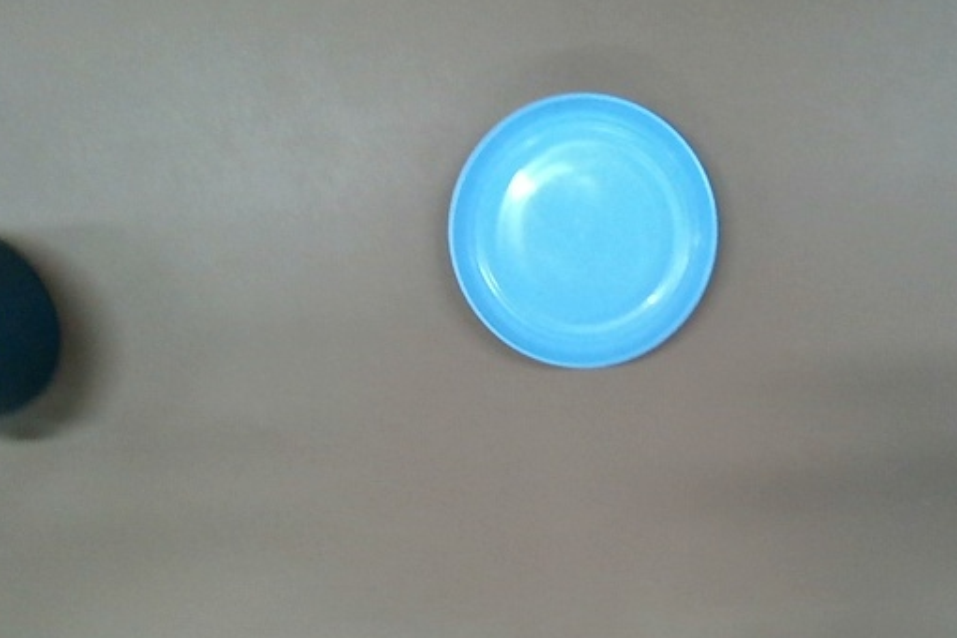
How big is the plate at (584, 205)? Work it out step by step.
Actual size ≈ 20.0 cm
Opposite edges: (583, 94), (583, 366)
Size in pixels = 366 − 94 = 272 px
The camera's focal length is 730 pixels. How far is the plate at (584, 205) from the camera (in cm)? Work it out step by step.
Distance from the camera = focal length × actual size ÷ size in pixels = 730 × 20.0 ÷ 272 = 53.7 cm
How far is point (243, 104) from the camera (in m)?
0.555
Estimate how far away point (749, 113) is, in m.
0.534
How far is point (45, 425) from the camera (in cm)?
63.0
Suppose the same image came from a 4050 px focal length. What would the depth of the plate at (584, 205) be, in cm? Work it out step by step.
Distance from the camera = focal length × actual size ÷ size in pixels = 4050 × 20.0 ÷ 272 = 297.8 cm
